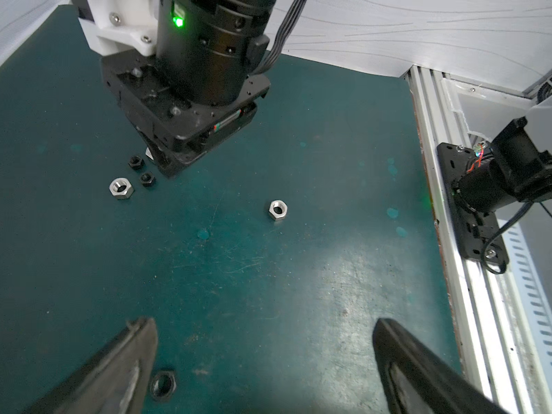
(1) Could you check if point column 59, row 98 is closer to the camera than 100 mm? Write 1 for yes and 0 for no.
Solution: 0
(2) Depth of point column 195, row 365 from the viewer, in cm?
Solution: 24.2 cm
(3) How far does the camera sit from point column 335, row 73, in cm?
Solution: 46.3 cm
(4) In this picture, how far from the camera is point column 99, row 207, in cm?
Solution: 28.2 cm
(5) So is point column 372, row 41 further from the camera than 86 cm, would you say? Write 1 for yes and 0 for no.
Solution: 0
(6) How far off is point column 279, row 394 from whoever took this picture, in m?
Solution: 0.247 m
